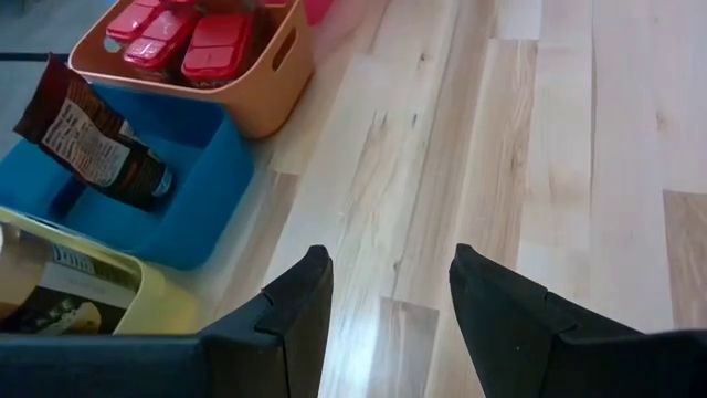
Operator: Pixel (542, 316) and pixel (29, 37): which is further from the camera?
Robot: Pixel (29, 37)
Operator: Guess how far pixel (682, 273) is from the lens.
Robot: 21.8 centimeters
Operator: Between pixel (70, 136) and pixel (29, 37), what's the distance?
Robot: 308.4 centimeters
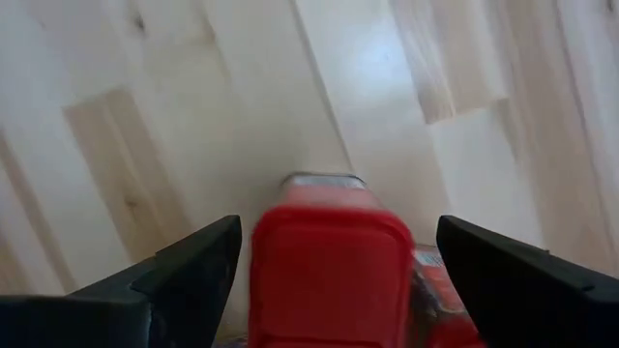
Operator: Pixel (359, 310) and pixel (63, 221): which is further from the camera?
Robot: Pixel (63, 221)
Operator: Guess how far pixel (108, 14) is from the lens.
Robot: 15.6 centimeters
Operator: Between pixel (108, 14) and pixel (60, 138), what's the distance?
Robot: 7.0 centimeters
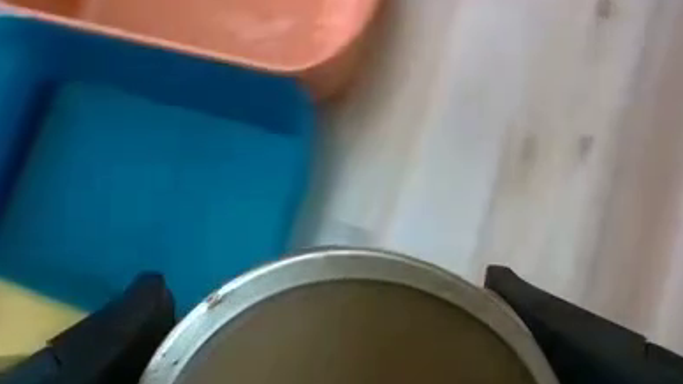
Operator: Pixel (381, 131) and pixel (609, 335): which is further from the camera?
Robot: Pixel (381, 131)
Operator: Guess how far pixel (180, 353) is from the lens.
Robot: 7.4 centimeters
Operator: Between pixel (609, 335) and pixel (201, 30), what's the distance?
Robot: 30.0 centimeters
